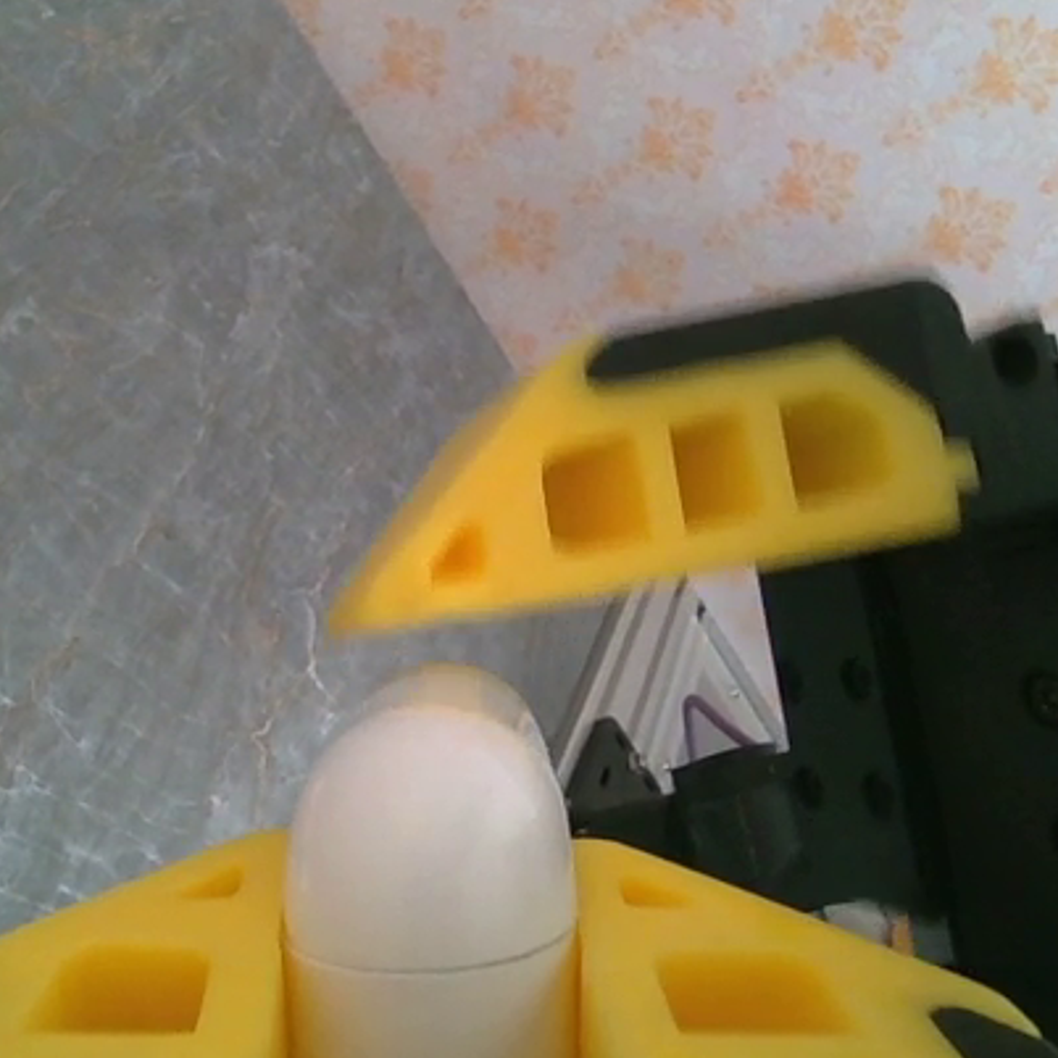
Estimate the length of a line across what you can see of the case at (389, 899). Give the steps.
Actual size ~ 2.1 cm
Edge pixels: (288, 901), (574, 897)
Apparent size = sqrt((574 - 288)**2 + (901 - 897)**2) = 286 px
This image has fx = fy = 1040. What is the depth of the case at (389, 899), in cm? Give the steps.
Depth = focal length * actual size / apparent size = 1040 * 2.1 / 286 = 7.6 cm
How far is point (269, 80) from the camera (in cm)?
62.0
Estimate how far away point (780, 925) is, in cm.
7.5
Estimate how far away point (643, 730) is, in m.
0.67
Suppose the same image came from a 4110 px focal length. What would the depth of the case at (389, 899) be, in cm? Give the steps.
Depth = focal length * actual size / apparent size = 4110 * 2.1 / 286 = 30.2 cm
